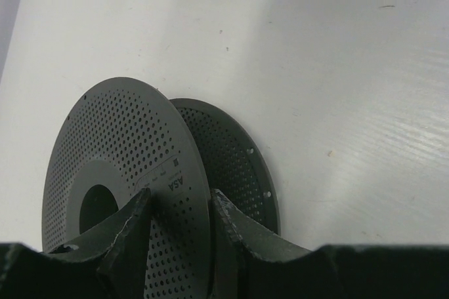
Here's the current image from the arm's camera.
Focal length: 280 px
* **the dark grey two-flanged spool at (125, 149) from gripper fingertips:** 5.0 cm
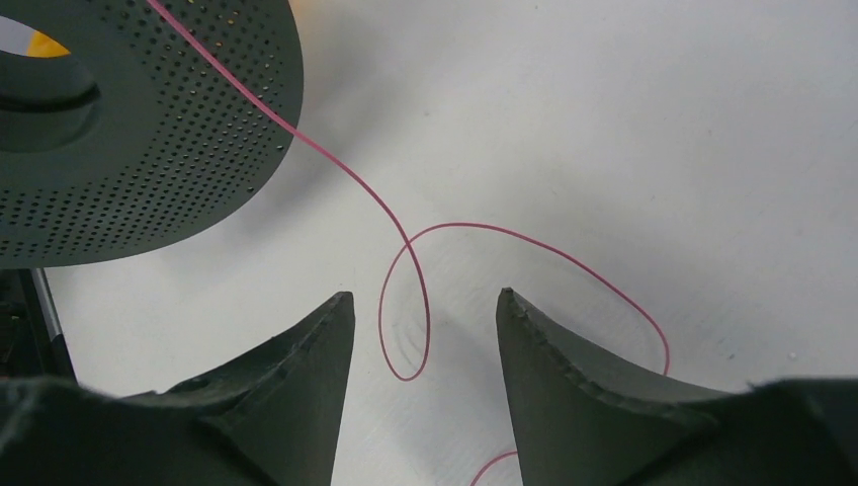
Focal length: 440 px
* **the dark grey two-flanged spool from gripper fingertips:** 12.4 cm
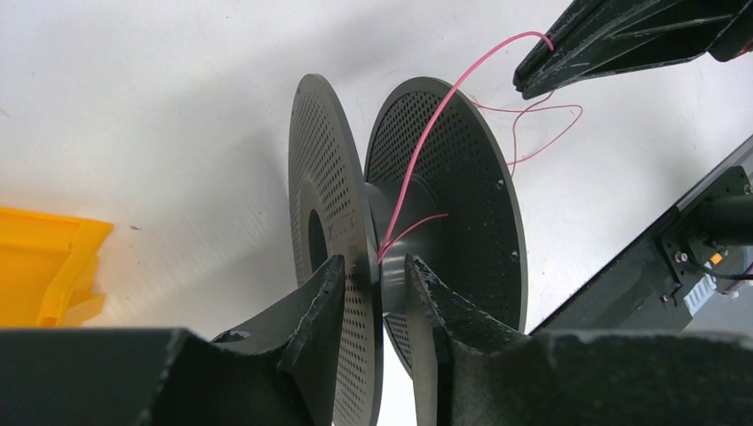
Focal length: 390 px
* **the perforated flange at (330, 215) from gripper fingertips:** 3.3 cm
